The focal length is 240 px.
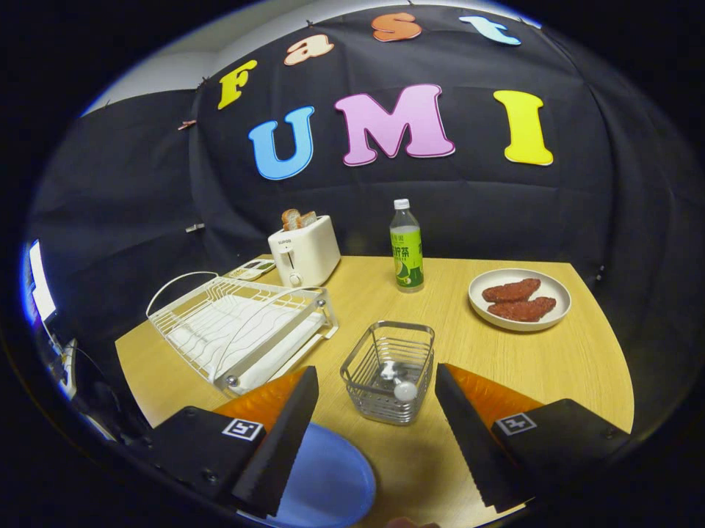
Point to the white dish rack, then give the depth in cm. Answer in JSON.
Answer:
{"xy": [243, 330], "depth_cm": 44.4}

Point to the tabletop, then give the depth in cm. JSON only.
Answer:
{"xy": [562, 367], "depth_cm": 19.8}

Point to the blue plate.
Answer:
(331,484)

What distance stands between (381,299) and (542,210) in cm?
55.6

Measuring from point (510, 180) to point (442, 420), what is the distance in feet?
2.213

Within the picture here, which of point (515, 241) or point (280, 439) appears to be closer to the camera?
point (280, 439)

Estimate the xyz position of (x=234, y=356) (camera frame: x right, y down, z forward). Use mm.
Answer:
(-216, 185, 363)

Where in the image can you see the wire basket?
(388, 370)

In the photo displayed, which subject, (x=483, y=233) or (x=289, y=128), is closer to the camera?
(x=483, y=233)

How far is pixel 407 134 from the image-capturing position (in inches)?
23.41

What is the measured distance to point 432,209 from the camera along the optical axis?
66.3 cm

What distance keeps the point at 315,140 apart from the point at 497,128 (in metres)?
0.577

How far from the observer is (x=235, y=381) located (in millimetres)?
228

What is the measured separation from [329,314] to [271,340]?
0.479 ft

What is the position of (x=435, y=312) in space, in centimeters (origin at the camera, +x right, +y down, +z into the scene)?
(14.8, 10.0, 40.9)

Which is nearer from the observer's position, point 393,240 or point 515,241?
point 393,240

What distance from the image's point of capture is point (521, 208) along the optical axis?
54.9 centimetres

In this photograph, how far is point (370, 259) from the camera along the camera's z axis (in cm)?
73.0

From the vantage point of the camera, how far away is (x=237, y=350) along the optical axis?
380 millimetres

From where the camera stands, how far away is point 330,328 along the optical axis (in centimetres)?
42.7

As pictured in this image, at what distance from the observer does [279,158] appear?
79.6cm

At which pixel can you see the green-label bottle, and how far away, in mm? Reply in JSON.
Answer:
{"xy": [407, 246], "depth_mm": 452}
